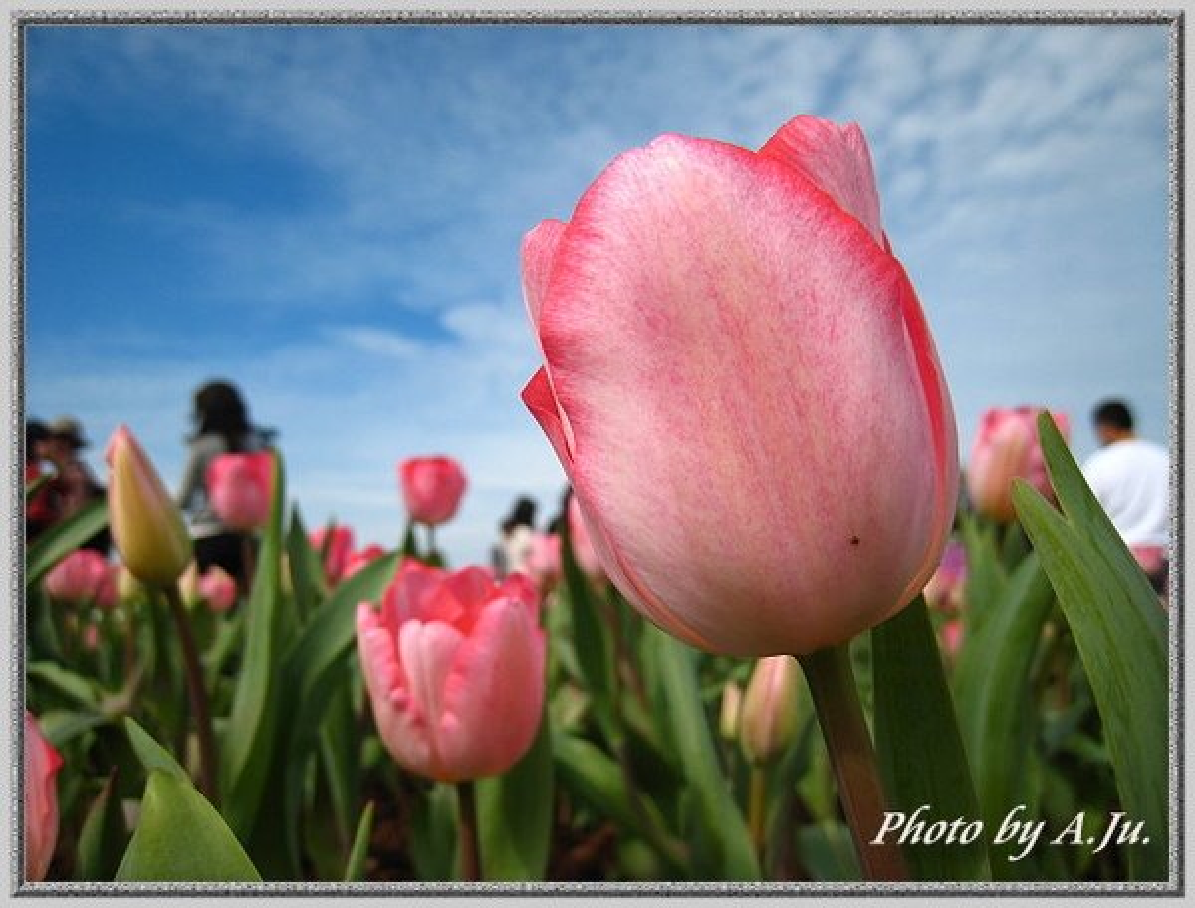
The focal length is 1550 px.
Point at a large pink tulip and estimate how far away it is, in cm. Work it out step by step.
Pixel: (745, 389)
Edge pixels: (674, 138), (817, 648)
Span in pixels = √((817 - 674)² + (648 - 138)²) = 530 px
True span ≈ 7.1 cm
Depth = focal length · true span / span in pixels = 1550 · 7.1 / 530 = 20.8 cm
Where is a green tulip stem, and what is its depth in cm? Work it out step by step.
Pixel: (851, 759)
Edge pixels: (821, 650), (885, 879)
Span in pixels = √((885 - 821)² + (879 - 650)²) = 238 px
True span ≈ 3.4 cm
Depth = focal length · true span / span in pixels = 1550 · 3.4 / 238 = 22.1 cm
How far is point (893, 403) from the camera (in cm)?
20.6
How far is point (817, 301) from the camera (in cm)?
20.6
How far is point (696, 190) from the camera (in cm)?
20.8
